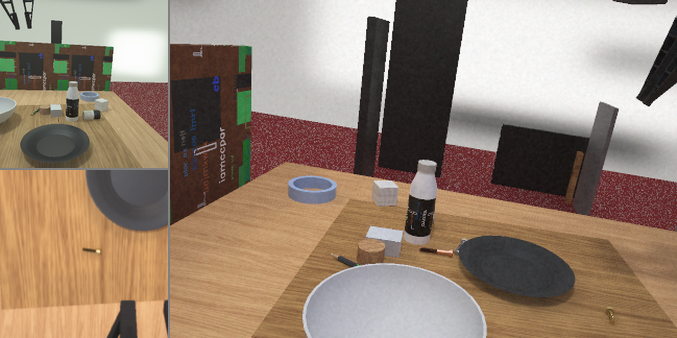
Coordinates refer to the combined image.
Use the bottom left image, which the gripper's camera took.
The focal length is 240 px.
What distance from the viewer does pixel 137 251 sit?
397 mm

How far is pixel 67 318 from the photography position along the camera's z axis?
1.389 feet

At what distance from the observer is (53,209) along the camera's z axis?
0.384 metres

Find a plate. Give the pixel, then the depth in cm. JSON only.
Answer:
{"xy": [142, 171], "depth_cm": 36.5}

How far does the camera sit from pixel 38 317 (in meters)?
0.423

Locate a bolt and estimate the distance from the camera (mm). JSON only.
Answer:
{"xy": [93, 251], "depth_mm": 390}

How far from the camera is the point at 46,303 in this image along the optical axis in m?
0.417

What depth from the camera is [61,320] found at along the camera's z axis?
424 mm
